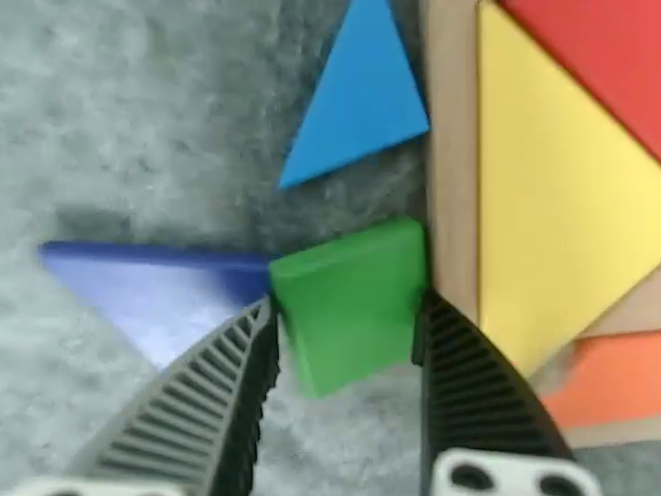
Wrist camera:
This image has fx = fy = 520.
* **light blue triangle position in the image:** x=363, y=90
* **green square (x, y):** x=350, y=304
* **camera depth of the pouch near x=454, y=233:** not in the image
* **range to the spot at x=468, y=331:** 0.11 m
